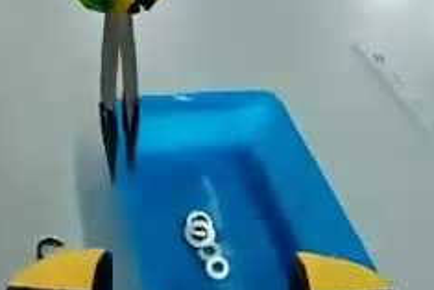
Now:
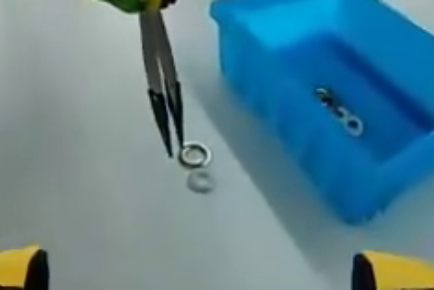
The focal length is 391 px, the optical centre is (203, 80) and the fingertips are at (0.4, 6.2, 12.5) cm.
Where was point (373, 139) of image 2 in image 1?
[234, 288]
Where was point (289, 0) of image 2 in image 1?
[201, 109]
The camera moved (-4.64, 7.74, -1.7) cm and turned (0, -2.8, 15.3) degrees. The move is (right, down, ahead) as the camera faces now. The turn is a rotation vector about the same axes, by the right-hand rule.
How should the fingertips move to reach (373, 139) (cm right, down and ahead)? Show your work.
Match in image 1: (234, 288)
Lens distortion: too large to triangulate
Estimated depth ≈ 22.7 cm
Right of the camera ≈ 10.7 cm
Down from the camera ≈ 3.7 cm
Offset = (right, down, depth) - fingertips = (10.7, 3.7, 22.7) - (0.4, 6.2, 12.5) = (10.3, -2.5, 10.2) cm
Between the fingers? no
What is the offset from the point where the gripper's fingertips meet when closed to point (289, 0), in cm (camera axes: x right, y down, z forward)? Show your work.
Match in image 1: (201, 109)
Lens distortion: small
With the camera's turn undone = (201, 109) rotated by (0, 2.8, -15.3) degrees = (228, 106)
Disparity in y = 106 - 0 = 106 px
Pixels from centre = 106 - 80 = 26 px
Depth = (focal length * move down - pixels from centre * move ahead) / disparity = (391 * 7.74 - 26 * (-1.7)) / 106 = (3026.34 - (-44.2)) / 106 = 3070.54 / 106 = 29.0 cm
Right of the camera ≈ 6.5 cm
Down from the camera ≈ -6.1 cm
Offset = (right, down, depth) - fingertips = (6.5, -6.1, 29.0) - (0.4, 6.2, 12.5) = (6.1, -12.3, 16.5) cm
Between the fingers? no
